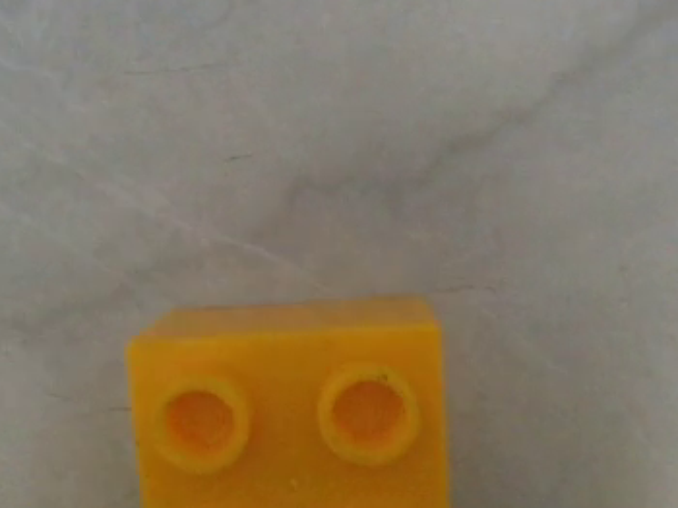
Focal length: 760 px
Q1. If you measured straight from pixel <647, 28> to the smooth veined table at <593, 57> with a ruler, what would you get, in cm?
A1. 0.7 centimeters.

Q2. Tell me the distance between the camera and pixel <541, 274>. Report lengths in cm.
A2. 9.3 centimeters.

Q3. What depth does the camera see the yellow-orange lego at <289, 464> at, in cm?
A3. 7.5 centimeters.

Q4. Under 5.3 centimeters from the camera, the smooth veined table at <593, 57>?
A4. No.

Q5. Next, the distance between pixel <541, 274> and pixel <479, 210>. Report lengths in cm.
A5. 1.1 centimeters.

Q6. Let me know the depth of pixel <537, 218>. Report lengths in cm.
A6. 9.2 centimeters.

Q7. What's the depth to pixel <529, 247>, in cm?
A7. 9.3 centimeters.

Q8. At what distance from the camera does pixel <647, 28> appear, in cm?
A8. 9.1 centimeters.

